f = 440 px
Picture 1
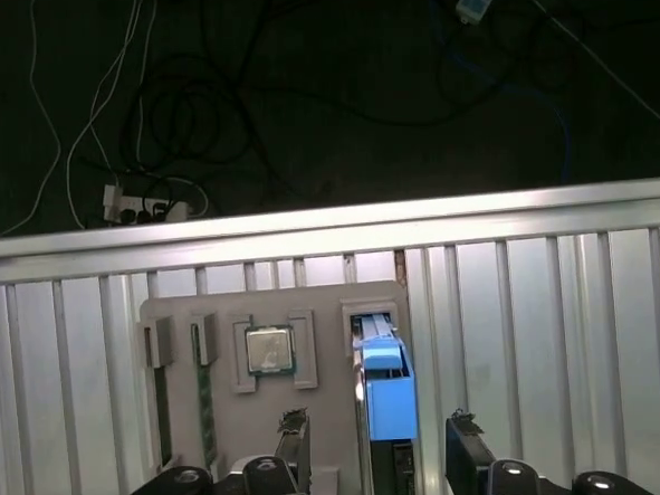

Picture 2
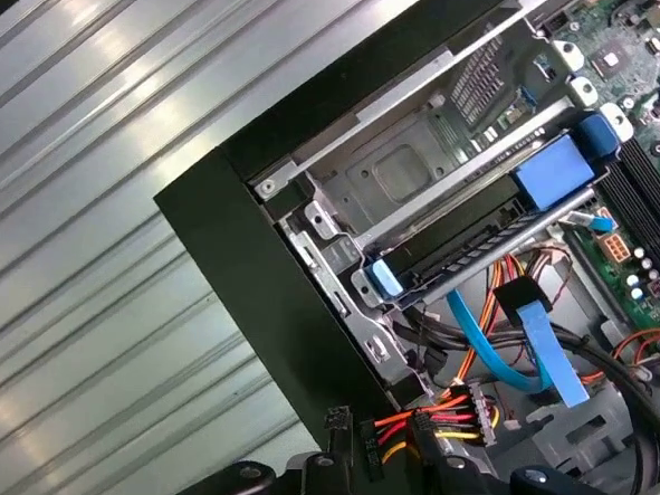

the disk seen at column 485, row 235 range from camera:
7.4 in.
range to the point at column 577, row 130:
7.0 in.
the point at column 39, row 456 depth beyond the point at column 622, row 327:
2.3 in.
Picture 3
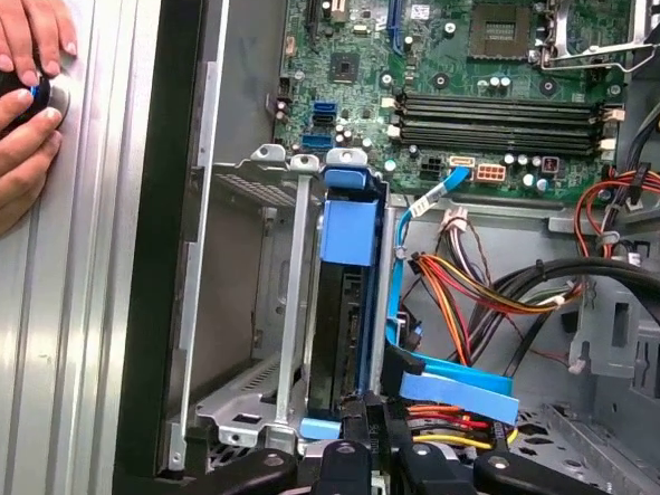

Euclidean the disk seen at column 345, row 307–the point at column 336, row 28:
9.4 in.
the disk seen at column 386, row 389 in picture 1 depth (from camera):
7.4 in.
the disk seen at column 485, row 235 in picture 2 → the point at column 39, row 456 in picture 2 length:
16.2 in.
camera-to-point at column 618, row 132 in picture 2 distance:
6.9 in.
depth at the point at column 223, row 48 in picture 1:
46.9 in.
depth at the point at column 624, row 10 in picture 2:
12.0 in.
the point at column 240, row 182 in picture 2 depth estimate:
7.0 in.
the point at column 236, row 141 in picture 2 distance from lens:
7.0 in.
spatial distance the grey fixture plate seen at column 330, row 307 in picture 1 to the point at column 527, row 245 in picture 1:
6.4 in.
